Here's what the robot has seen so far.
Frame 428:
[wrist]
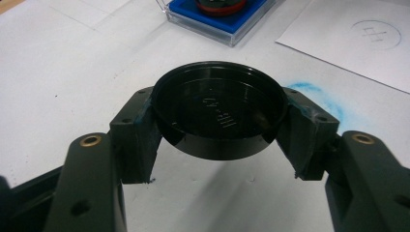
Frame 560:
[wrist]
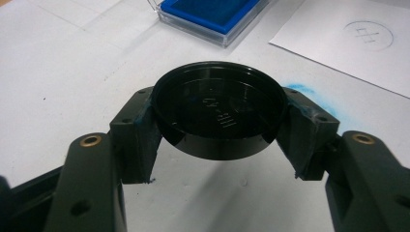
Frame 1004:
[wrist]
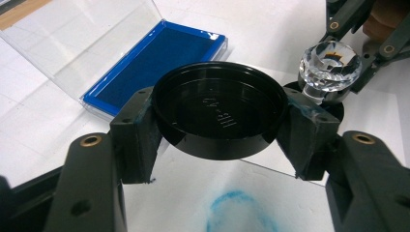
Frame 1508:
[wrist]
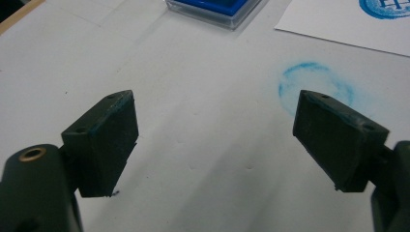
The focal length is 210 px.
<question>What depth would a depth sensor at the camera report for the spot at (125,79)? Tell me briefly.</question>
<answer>Approximately 19.0 cm.</answer>
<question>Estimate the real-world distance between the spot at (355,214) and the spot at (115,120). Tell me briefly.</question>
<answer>Approximately 12.2 cm.</answer>
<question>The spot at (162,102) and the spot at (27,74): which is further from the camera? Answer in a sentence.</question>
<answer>I think the spot at (27,74).</answer>
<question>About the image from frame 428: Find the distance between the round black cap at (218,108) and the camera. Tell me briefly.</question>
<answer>Around 10.4 cm.</answer>
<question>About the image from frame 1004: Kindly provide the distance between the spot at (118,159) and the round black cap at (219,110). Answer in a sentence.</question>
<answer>It's about 5.2 cm.</answer>
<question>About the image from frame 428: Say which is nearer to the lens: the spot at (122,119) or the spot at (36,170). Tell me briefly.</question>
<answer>Going with the spot at (122,119).</answer>
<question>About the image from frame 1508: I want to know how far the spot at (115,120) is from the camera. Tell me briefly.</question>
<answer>Maybe 8.2 cm.</answer>
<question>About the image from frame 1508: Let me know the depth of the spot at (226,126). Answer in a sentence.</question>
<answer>I'd say 14.5 cm.</answer>
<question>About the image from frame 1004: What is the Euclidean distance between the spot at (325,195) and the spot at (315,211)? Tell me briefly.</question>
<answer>approx 1.4 cm</answer>
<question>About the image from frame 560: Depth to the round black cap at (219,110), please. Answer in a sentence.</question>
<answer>The round black cap at (219,110) sits about 9.1 cm away.</answer>
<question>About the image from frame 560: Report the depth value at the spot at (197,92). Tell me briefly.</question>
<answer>Maybe 9.6 cm.</answer>
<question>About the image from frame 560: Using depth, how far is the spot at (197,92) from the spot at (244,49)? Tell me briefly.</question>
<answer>Around 11.4 cm, point to point.</answer>
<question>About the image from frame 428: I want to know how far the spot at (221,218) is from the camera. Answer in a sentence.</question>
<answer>That's 12.3 cm.</answer>
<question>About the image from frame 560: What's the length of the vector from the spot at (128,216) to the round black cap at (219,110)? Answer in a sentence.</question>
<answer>The distance is about 9.0 cm.</answer>
